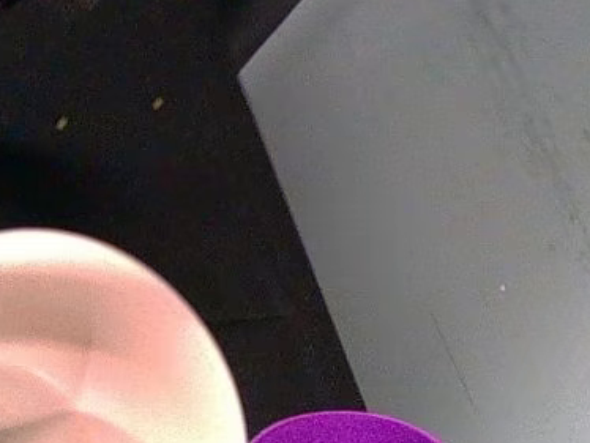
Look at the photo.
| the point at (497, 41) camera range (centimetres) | 72.9 |
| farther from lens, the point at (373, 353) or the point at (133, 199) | point at (373, 353) |
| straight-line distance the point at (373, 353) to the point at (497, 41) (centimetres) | 40.7 |
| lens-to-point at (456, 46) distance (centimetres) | 75.9 |
